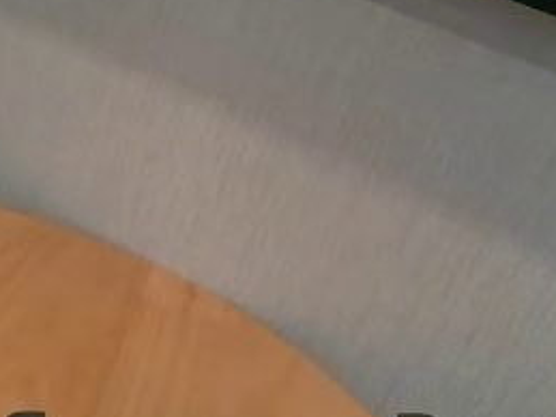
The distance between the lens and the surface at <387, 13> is 0.464 meters.
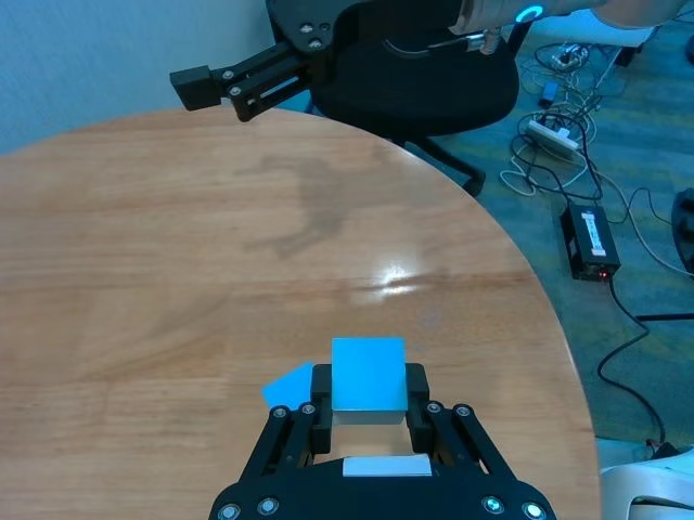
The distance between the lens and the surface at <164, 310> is 0.317 meters.
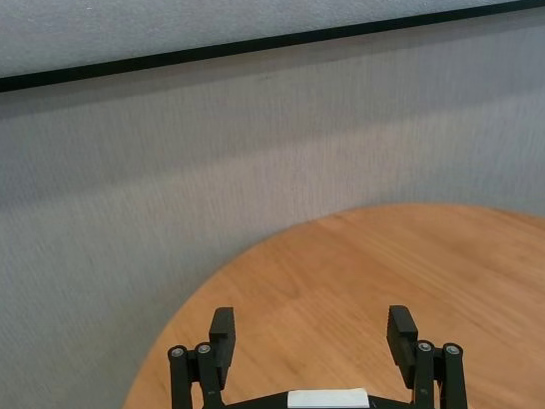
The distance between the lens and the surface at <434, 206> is 0.545 meters.
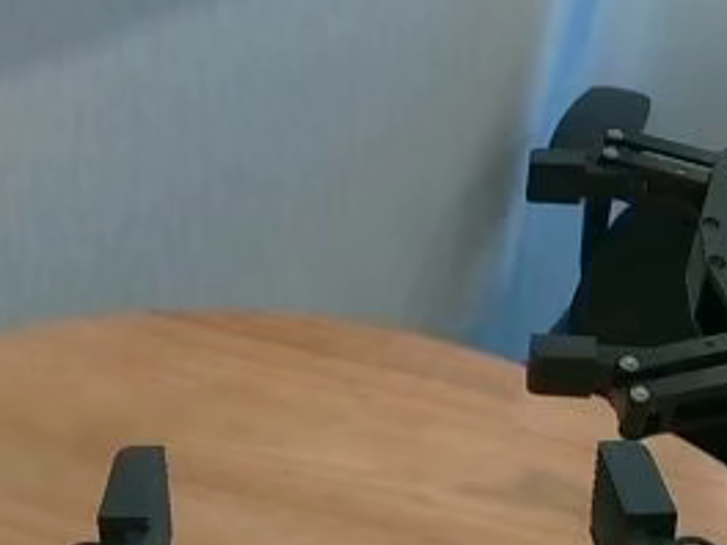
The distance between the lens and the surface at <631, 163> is 0.350 meters.
